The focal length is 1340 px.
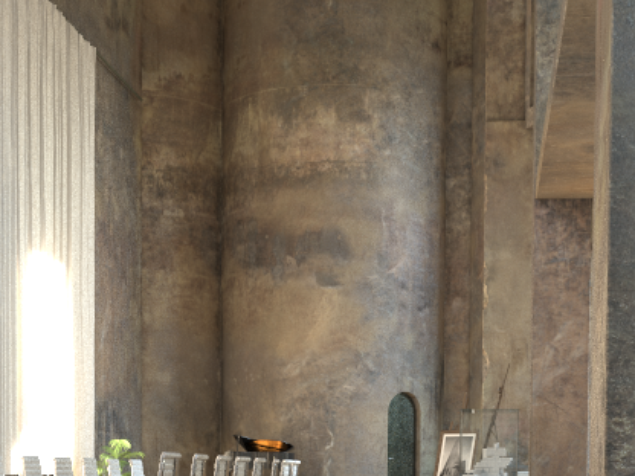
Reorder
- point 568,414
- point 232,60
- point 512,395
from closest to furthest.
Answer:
point 568,414, point 512,395, point 232,60

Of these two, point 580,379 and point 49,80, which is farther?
point 49,80

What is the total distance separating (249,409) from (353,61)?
759 cm

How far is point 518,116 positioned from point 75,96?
795cm

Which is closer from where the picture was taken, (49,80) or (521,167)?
(521,167)

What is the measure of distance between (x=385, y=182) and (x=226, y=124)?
4.06 meters

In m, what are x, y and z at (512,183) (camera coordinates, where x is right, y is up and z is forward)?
(3.10, 0.83, 22.00)

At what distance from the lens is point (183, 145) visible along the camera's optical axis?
30425mm

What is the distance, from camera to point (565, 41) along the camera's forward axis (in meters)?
9.69

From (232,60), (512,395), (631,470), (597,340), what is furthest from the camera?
(232,60)

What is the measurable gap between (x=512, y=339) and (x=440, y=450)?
252 centimetres

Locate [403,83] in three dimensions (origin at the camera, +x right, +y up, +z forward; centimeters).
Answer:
(183, 318, 2981)

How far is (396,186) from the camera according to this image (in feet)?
96.3

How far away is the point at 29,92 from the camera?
22.4 metres

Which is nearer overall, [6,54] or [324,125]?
[6,54]

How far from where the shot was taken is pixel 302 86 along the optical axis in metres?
29.5

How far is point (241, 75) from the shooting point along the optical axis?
30471mm

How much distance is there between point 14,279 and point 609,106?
1528 cm

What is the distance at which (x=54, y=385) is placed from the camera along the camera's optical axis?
75.0 feet

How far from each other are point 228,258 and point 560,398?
16554 millimetres

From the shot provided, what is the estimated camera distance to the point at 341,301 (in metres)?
28.6

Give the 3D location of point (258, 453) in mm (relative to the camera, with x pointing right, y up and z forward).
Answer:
(-1194, -4286, 26837)

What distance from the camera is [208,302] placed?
30.4 metres
